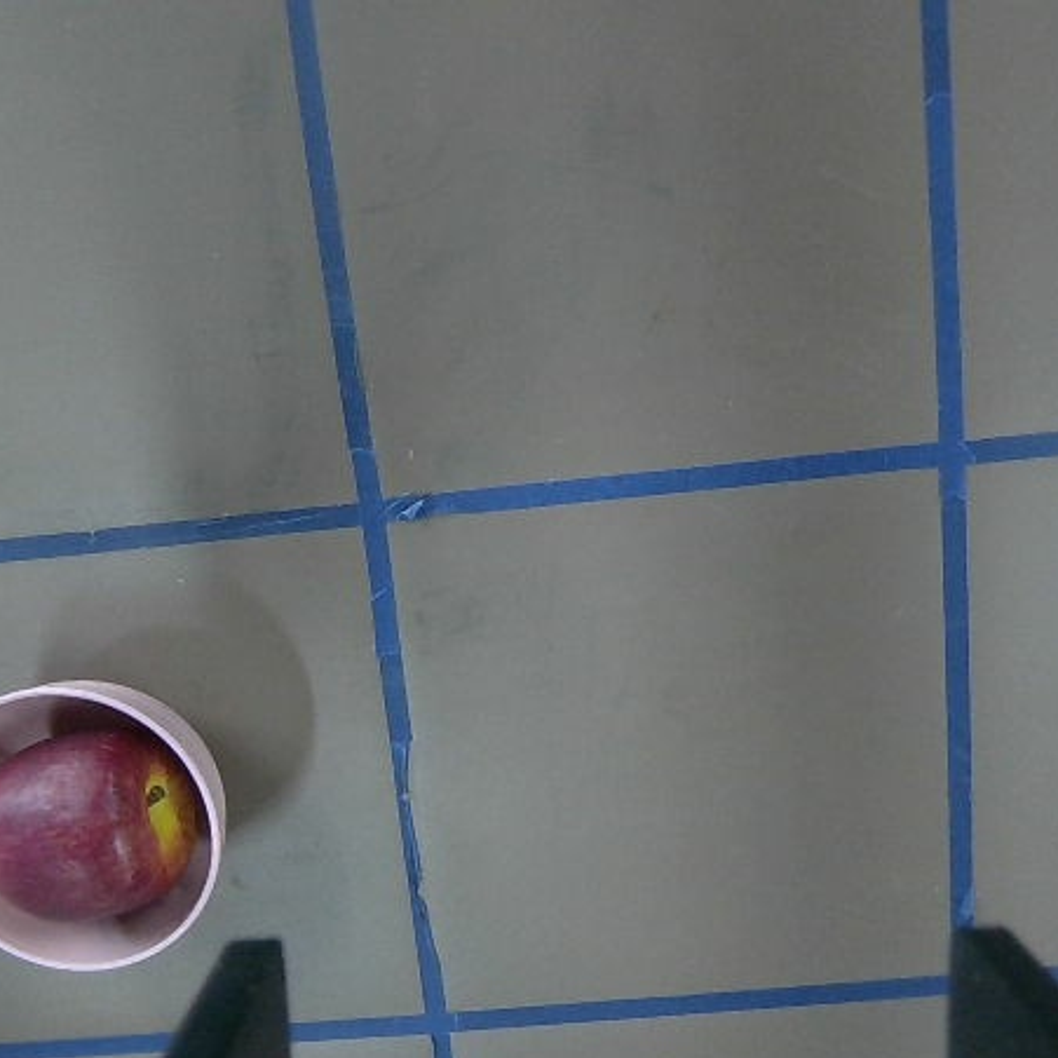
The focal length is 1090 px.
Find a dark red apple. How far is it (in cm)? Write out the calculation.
Pixel: (90, 810)
Endpoints: (87, 733), (87, 918)
Size in the image = 918 - 733 = 185 px
Actual size ≈ 7.2 cm
Distance = focal length · actual size / size in the image = 1090 · 7.2 / 185 = 42.4 cm
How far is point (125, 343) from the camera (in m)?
0.439
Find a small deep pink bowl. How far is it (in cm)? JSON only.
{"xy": [22, 716], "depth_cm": 43.5}
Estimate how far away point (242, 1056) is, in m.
0.124
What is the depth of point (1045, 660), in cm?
45.2
